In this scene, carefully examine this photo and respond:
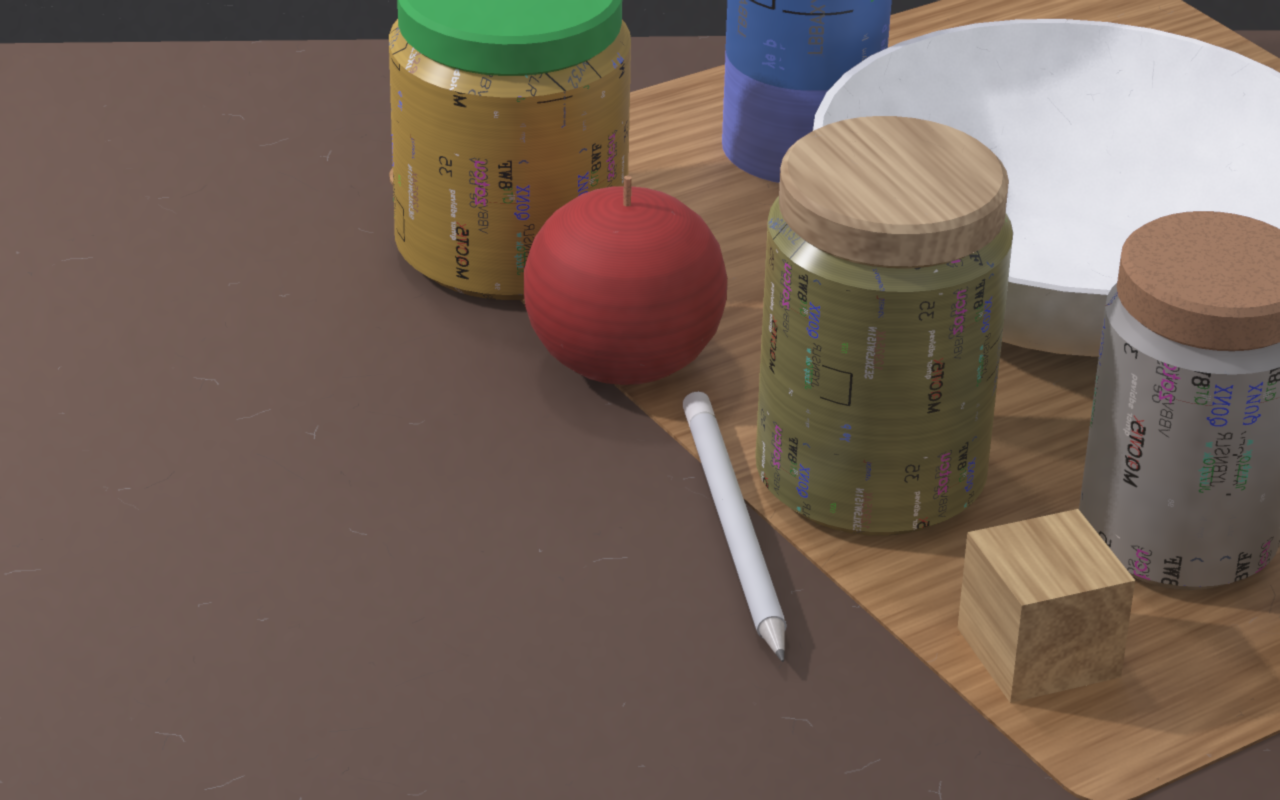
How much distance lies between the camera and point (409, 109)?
1.012 metres

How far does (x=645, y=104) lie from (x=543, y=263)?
0.200 meters

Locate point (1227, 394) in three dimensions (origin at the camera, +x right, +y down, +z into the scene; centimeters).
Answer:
(17.0, -0.2, 86.8)

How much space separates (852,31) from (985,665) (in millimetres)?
289

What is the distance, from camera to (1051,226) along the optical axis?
108.4cm

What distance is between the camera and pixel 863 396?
2.952ft

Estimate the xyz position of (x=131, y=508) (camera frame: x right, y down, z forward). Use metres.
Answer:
(-0.160, 0.034, 0.942)

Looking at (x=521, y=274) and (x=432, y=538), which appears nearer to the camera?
(x=432, y=538)

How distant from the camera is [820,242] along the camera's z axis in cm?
88.2

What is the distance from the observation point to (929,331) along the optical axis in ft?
2.911

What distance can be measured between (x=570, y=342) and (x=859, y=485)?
0.114 metres

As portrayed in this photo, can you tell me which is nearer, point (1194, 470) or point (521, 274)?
point (1194, 470)

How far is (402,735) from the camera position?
2.809 feet

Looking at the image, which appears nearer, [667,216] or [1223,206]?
[667,216]

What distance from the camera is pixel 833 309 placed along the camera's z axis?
887 mm

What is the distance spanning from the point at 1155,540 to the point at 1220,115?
24.4cm

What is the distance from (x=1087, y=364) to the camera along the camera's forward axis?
1.018m
